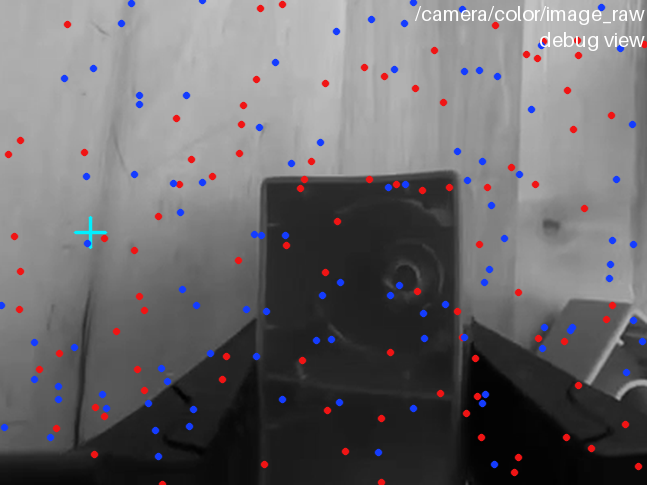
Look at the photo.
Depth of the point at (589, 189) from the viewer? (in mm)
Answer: 126 millimetres
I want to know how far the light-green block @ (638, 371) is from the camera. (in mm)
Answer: 113 millimetres
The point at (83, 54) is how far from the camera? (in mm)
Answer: 105 millimetres
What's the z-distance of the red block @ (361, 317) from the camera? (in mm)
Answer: 81 millimetres
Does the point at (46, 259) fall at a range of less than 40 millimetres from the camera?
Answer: no
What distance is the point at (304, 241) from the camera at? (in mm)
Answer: 82 millimetres
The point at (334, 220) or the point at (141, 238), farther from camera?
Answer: the point at (141, 238)
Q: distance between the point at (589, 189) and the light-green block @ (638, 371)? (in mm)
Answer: 43 millimetres
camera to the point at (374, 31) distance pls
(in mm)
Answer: 117 millimetres
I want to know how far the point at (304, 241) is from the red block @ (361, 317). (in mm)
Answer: 15 millimetres
